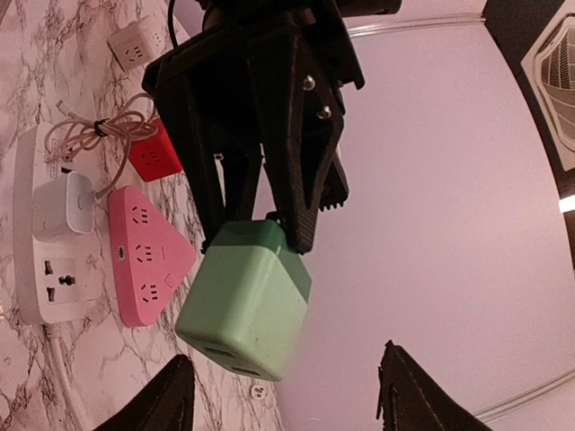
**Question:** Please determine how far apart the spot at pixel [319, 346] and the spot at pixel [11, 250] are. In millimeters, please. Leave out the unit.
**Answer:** 726

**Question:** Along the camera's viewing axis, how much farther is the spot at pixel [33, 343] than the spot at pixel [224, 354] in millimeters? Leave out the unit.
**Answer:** 85

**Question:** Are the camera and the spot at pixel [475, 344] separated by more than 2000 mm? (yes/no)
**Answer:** no

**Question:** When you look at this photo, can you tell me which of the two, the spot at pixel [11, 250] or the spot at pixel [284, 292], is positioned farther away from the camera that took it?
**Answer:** spot at pixel [11, 250]

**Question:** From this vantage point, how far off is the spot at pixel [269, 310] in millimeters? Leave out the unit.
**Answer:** 90

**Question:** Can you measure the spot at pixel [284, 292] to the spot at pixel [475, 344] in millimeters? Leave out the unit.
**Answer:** 844

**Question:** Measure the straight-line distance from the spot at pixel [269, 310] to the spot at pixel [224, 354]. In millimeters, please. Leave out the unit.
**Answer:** 19

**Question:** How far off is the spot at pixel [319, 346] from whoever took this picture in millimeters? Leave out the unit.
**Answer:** 750

